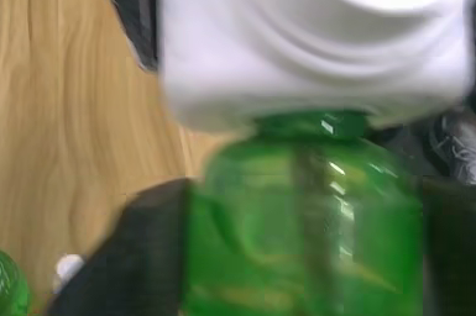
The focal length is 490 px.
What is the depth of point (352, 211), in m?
0.08
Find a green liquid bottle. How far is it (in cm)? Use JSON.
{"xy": [307, 226], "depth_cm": 7.7}
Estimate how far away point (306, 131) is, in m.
0.08
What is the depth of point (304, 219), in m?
0.08
